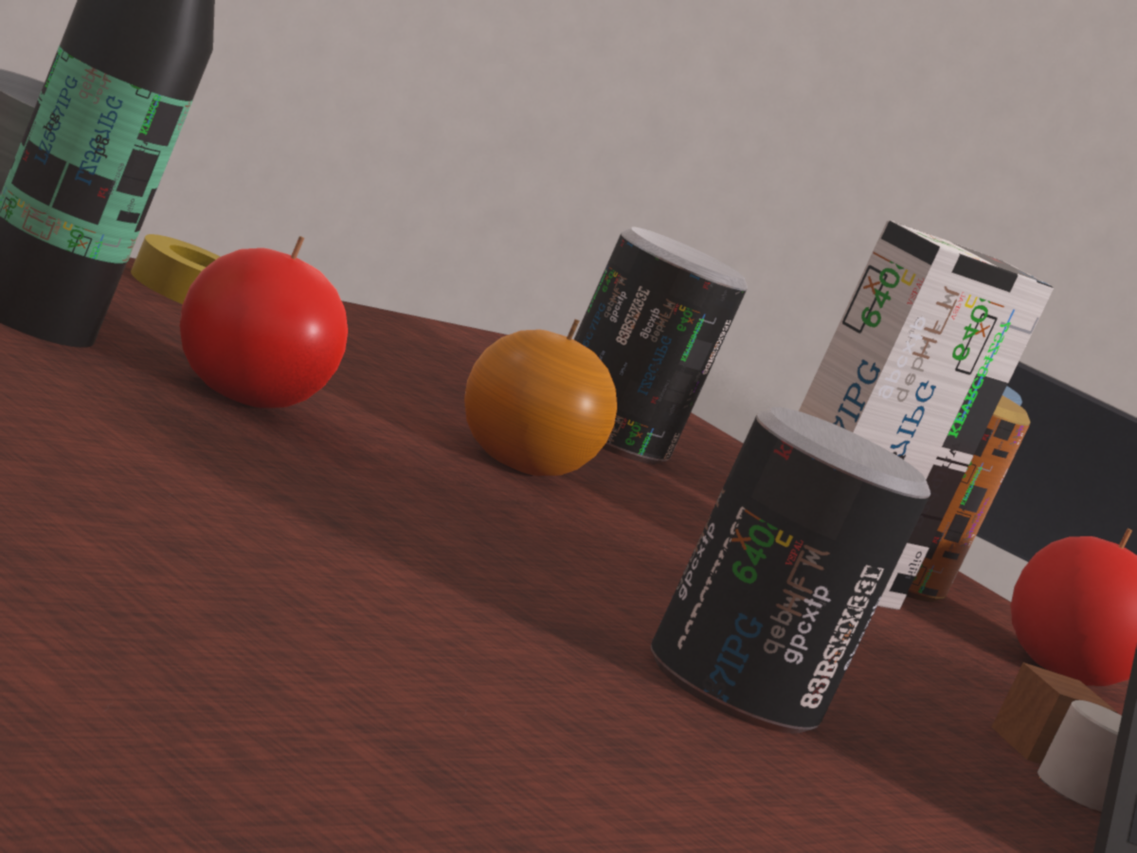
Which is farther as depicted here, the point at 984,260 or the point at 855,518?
the point at 984,260

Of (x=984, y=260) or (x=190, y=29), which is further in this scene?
(x=984, y=260)

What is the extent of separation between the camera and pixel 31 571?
32.14 inches

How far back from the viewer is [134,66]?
3.508ft

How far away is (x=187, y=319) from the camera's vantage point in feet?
3.663

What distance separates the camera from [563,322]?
412.7 cm

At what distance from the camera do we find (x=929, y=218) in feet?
14.159

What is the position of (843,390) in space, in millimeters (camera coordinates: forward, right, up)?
(1230, 131, 17)

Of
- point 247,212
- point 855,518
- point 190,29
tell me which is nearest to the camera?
point 855,518

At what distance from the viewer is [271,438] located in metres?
1.101

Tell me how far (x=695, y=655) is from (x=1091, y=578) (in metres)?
0.355

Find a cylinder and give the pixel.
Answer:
(1082, 754)

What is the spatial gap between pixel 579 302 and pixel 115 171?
120.19 inches

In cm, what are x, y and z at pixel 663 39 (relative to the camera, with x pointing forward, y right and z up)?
(401.9, 14.8, 60.1)

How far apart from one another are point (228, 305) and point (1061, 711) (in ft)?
1.311

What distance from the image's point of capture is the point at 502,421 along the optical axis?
3.967ft

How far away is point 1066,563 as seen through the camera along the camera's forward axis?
129.1 centimetres

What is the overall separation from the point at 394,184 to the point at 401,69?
177mm
